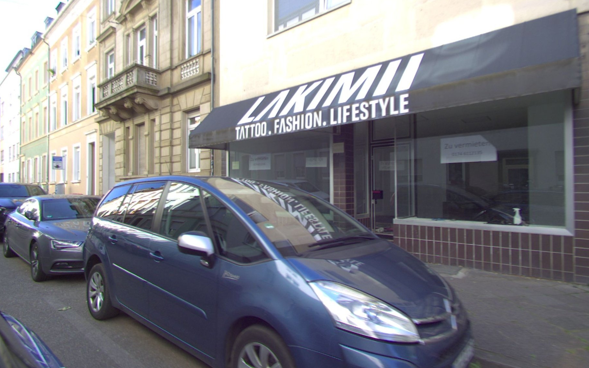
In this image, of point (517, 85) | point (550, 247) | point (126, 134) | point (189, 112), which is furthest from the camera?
point (126, 134)

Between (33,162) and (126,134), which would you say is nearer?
(126,134)

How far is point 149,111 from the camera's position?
12191mm

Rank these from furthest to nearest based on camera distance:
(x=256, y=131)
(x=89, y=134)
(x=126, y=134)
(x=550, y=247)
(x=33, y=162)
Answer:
(x=33, y=162)
(x=89, y=134)
(x=126, y=134)
(x=256, y=131)
(x=550, y=247)

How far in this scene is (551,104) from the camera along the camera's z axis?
7.23 m

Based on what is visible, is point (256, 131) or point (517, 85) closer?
point (517, 85)

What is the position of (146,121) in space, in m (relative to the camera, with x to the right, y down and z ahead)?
(-5.70, -2.35, 12.27)

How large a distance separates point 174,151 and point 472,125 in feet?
31.6

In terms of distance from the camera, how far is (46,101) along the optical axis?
22677 millimetres

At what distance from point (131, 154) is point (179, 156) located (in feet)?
11.5

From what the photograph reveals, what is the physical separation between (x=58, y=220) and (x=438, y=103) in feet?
21.6

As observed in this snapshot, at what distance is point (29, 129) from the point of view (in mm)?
26445

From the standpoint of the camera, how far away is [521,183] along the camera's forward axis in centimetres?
1349

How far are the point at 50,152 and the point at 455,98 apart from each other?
1016 inches

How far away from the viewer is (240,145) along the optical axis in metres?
9.64

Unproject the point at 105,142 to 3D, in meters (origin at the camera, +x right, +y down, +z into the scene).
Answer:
(-9.31, -1.98, 15.71)

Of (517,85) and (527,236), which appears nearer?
(517,85)

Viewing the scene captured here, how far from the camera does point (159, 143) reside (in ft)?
37.8

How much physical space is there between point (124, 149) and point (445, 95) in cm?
1305

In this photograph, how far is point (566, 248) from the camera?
4555 millimetres

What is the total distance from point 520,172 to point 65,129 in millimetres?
24733

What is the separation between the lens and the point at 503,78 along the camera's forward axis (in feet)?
13.3

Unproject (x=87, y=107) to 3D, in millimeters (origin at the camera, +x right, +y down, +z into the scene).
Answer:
(-11167, -3993, 17142)
